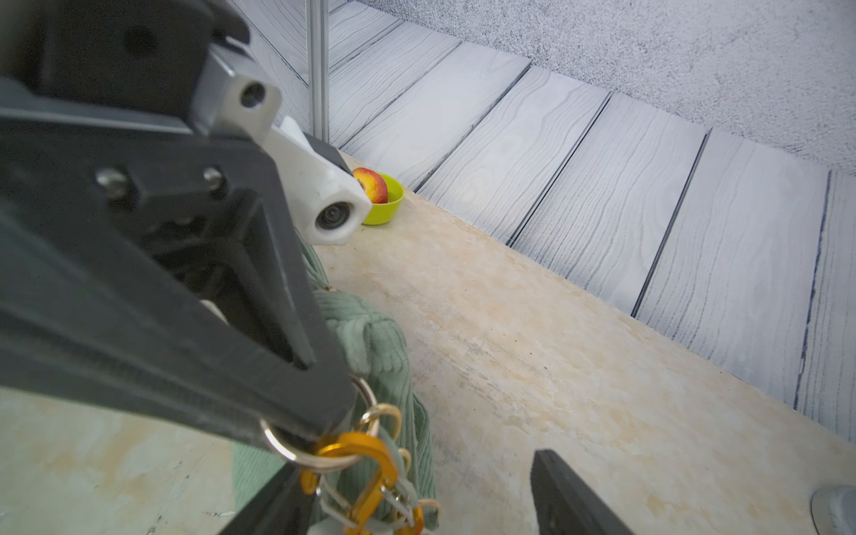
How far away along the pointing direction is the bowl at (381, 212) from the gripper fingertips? about 14.8 in
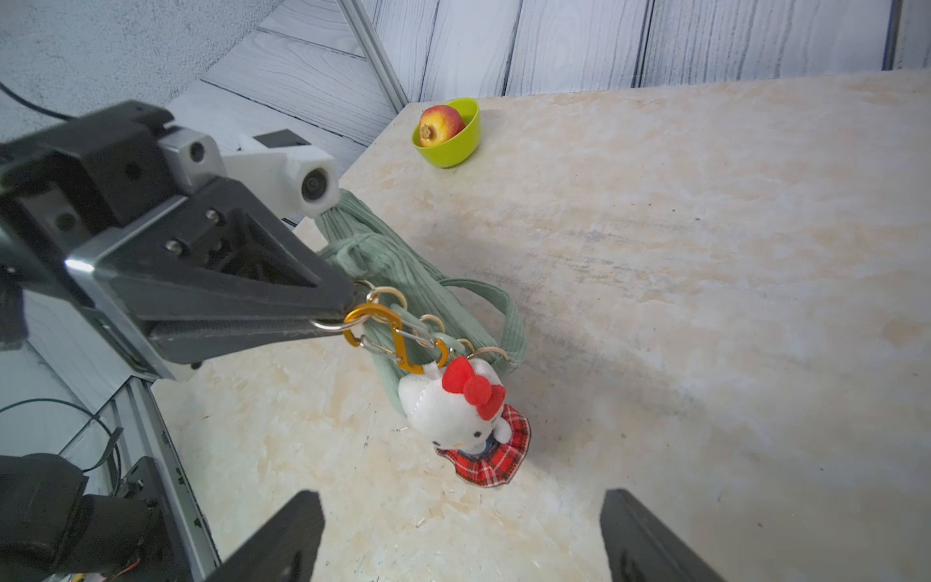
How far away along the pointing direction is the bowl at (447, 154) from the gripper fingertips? about 17.1 in
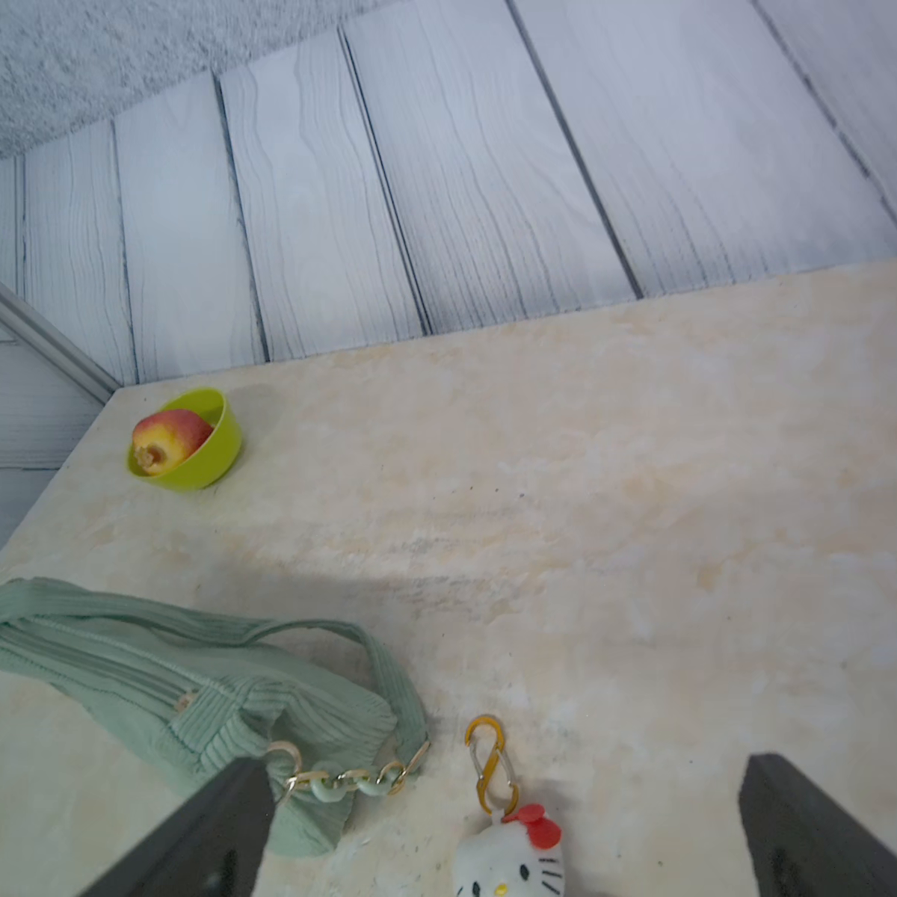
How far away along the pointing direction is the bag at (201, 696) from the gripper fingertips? about 3.8 in
